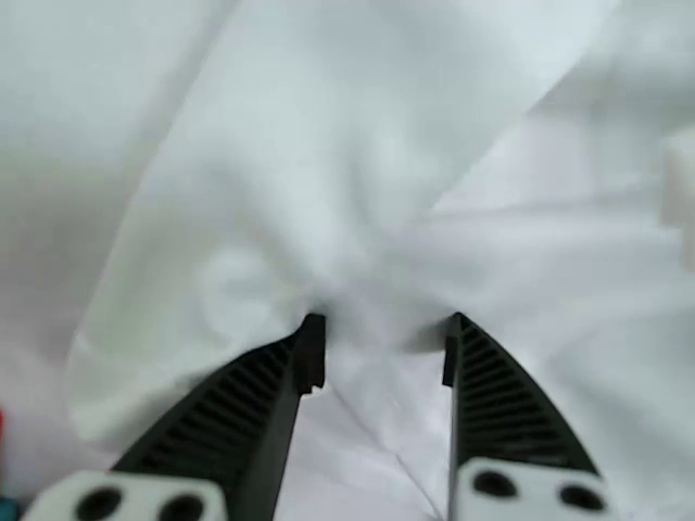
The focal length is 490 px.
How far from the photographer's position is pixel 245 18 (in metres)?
0.086

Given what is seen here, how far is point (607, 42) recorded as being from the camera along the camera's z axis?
9.3 centimetres

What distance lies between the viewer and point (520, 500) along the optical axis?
8.3cm

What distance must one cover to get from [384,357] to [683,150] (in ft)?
0.271

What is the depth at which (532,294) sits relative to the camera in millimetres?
122

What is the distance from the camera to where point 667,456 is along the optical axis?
0.161 m

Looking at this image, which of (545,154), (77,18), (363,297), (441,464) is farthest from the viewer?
(441,464)

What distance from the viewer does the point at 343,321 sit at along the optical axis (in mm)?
130

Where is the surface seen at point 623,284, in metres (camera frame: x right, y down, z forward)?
(0.070, 0.006, 0.124)

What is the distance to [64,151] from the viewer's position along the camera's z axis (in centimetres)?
9.3

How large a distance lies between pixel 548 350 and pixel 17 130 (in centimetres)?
13.3

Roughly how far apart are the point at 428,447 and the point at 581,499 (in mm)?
67

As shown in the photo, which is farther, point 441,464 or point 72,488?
point 441,464

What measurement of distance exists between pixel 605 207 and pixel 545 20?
0.044 m

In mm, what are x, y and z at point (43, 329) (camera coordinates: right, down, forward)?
(-70, 16, 113)

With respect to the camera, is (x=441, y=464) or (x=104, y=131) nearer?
(x=104, y=131)

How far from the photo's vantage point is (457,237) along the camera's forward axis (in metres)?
0.113
